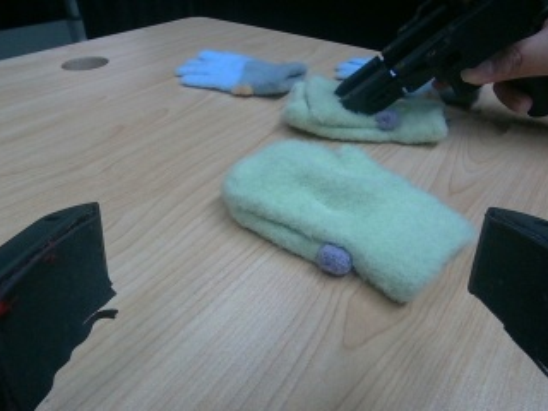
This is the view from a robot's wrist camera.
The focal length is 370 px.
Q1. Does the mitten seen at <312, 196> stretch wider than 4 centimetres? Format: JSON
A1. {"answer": true}

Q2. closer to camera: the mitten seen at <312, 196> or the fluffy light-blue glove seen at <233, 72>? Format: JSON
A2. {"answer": "mitten"}

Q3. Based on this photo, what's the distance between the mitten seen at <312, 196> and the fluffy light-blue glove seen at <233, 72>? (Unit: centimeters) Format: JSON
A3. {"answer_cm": 21.7}

